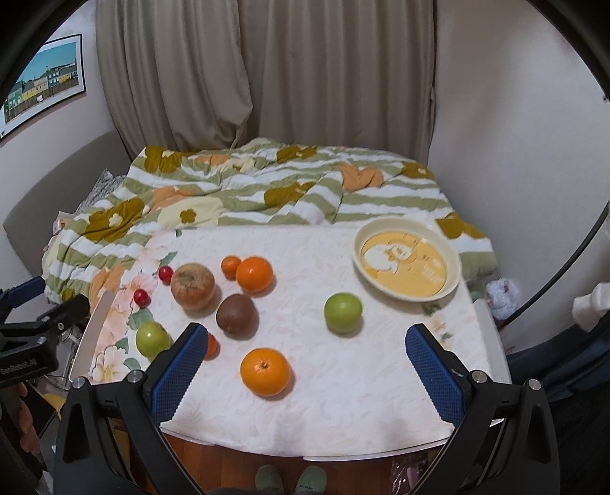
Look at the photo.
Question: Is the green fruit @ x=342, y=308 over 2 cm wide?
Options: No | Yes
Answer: Yes

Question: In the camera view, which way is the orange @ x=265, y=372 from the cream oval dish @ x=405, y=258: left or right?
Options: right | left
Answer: left

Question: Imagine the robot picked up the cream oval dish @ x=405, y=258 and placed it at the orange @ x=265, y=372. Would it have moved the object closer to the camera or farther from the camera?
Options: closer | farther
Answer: closer

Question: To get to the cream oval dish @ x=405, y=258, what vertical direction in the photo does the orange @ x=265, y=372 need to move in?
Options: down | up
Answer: up

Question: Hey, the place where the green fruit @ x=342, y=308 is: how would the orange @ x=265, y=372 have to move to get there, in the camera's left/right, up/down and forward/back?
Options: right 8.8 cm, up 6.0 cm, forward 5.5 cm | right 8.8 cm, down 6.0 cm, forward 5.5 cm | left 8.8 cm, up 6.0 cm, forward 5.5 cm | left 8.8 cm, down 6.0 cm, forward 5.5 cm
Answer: right 8.8 cm, up 6.0 cm, forward 5.5 cm

